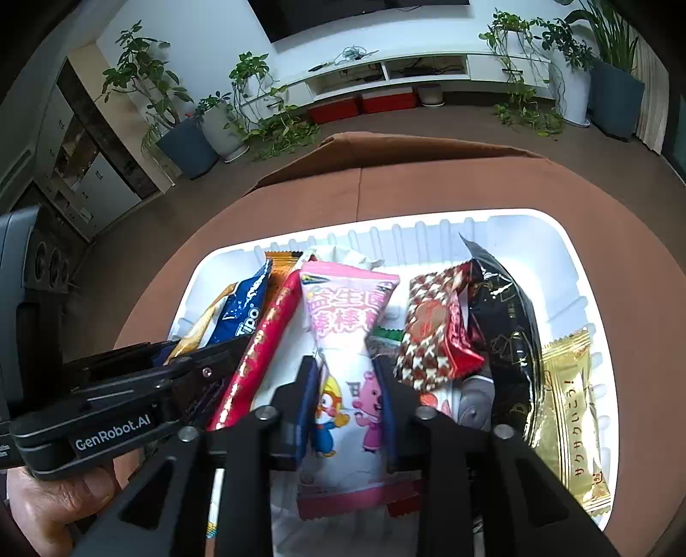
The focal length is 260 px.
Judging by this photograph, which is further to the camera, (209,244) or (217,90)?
(217,90)

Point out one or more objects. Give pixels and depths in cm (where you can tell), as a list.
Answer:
- long red stick packet [262, 347]: 10.7 cm
- black glossy bag [506, 326]: 8.9 cm
- gold wafer packet [570, 407]
- pink cartoon candy bag [347, 343]
- red checked sweet [433, 334]: 11.0 cm

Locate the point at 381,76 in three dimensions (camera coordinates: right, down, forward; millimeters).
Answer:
(236, -1391, 1208)

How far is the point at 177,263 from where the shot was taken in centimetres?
27.6

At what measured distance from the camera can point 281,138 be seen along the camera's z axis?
4.769ft

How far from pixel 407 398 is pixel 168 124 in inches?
100.18

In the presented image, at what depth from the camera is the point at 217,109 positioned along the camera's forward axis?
1.352 metres

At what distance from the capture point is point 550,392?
0.284 feet

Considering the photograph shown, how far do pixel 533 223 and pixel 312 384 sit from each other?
0.152 meters

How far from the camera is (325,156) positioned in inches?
9.69

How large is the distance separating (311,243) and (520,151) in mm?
227

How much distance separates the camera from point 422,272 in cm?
16.1

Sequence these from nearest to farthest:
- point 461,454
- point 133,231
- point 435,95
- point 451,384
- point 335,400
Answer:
point 461,454
point 335,400
point 451,384
point 435,95
point 133,231

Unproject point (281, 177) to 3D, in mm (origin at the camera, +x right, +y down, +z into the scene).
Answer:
(-73, -141, 280)

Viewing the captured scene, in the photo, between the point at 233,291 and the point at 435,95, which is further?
the point at 435,95

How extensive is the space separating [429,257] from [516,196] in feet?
0.333

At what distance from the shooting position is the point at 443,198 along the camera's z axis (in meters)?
0.190

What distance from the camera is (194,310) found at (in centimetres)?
17.7
